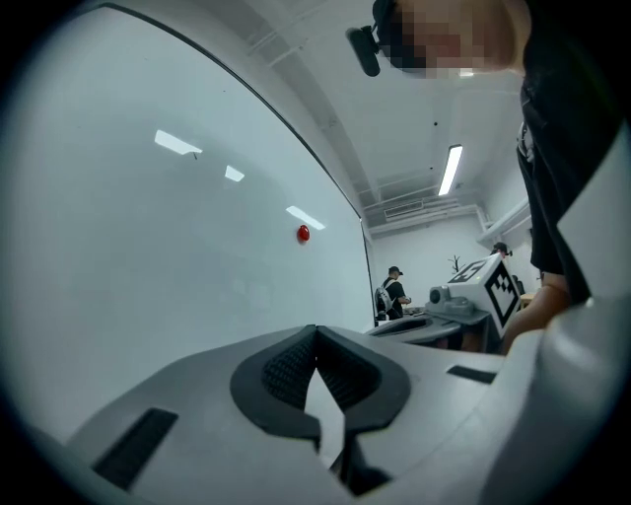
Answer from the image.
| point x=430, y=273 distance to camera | 292cm |
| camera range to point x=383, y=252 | 355cm |
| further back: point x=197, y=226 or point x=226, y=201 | Point x=226, y=201 |
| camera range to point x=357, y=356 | 7cm |
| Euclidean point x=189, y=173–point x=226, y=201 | 5cm |
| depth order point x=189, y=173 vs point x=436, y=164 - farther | Point x=436, y=164 |
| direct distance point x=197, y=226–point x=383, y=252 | 388cm |
